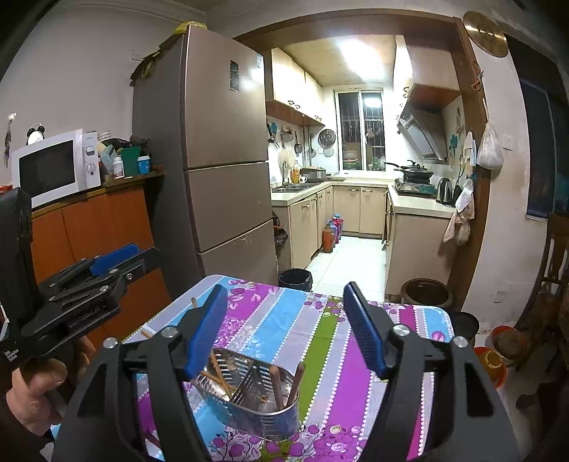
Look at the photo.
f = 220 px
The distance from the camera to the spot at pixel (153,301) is 904mm.
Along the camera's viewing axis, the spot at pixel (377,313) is 91mm out.
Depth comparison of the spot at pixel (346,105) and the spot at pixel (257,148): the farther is the spot at pixel (346,105).
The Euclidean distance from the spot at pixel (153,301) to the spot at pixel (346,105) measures 3495mm.
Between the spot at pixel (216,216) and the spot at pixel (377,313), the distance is 900mm.
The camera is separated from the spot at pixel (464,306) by 1025mm.
